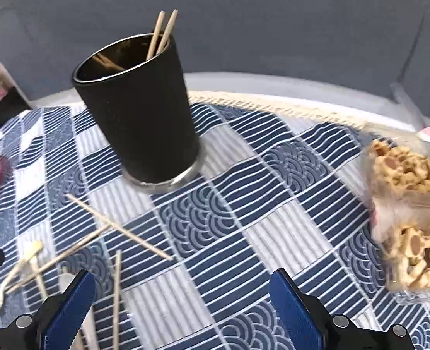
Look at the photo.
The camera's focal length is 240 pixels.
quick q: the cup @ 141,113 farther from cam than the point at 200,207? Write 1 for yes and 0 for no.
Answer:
0
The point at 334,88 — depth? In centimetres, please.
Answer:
37.8 cm
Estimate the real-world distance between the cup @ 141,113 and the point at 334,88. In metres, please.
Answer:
0.354 m
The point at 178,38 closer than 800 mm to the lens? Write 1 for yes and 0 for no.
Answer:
1
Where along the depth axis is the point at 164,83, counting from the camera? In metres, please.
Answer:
0.195 m
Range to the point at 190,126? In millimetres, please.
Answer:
261 mm
